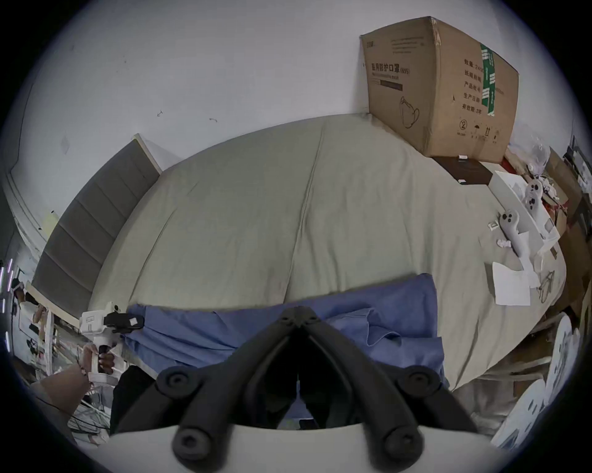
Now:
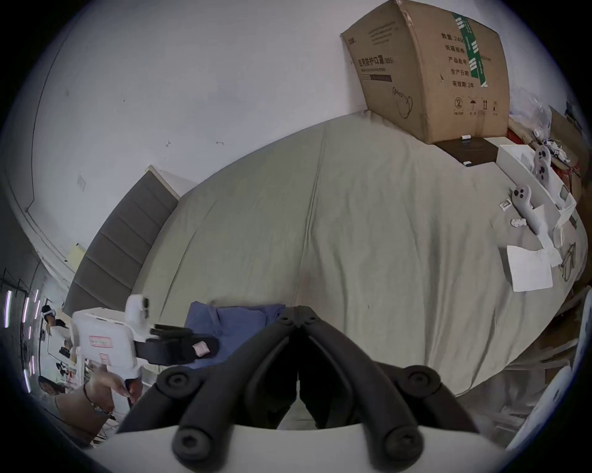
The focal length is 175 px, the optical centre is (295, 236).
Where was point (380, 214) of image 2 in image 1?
[376, 215]
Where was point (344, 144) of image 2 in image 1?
[343, 141]
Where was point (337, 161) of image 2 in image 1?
[336, 157]
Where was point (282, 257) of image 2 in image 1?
[272, 245]
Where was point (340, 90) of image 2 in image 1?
[346, 88]
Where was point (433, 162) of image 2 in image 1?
[430, 174]
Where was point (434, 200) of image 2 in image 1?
[428, 210]
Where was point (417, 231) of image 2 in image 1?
[411, 236]
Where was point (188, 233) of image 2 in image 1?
[168, 209]
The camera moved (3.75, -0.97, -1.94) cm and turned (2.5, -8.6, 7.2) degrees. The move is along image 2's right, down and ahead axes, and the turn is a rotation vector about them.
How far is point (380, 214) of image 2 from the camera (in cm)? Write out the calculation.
Match in image 1: (376, 215)
Lens distortion: too large to triangulate
Depth by eye ≈ 33.2 cm
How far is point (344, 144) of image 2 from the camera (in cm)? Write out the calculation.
Match in image 1: (343, 141)
Lens distortion: too large to triangulate
Depth by eye ≈ 58.2 cm
